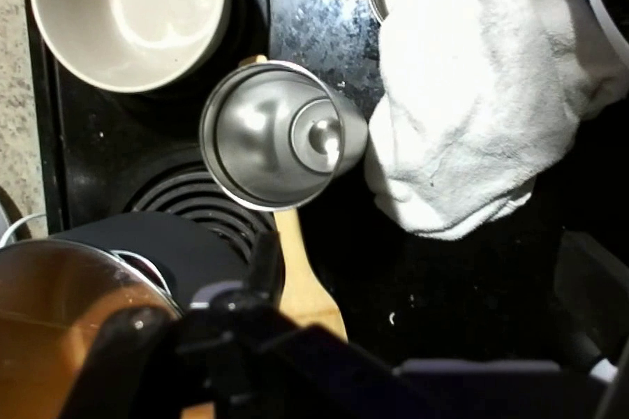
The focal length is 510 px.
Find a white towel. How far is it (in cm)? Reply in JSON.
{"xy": [502, 68], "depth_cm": 35.4}
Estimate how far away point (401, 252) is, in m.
0.451
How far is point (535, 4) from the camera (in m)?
0.347
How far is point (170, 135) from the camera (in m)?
0.470
